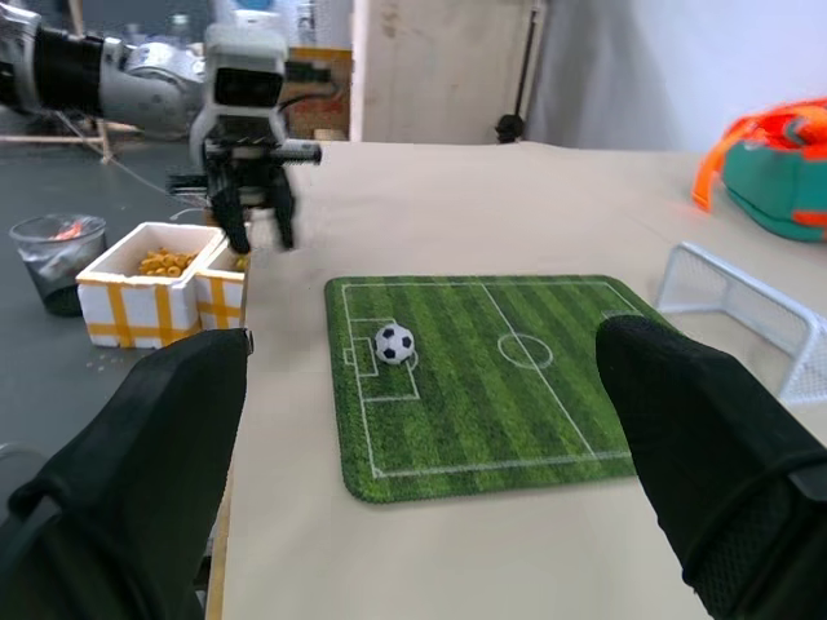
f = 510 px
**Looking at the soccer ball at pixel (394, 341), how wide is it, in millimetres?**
Around 22 millimetres, I'd say.

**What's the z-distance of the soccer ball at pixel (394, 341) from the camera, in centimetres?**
28.0 centimetres.

